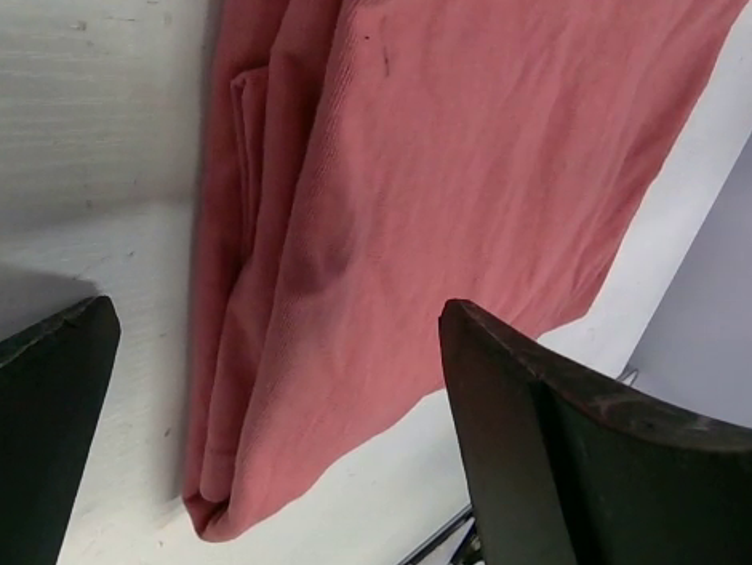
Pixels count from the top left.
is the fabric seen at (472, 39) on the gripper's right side Yep.
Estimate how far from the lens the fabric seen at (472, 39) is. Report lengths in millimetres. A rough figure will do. 166 millimetres.
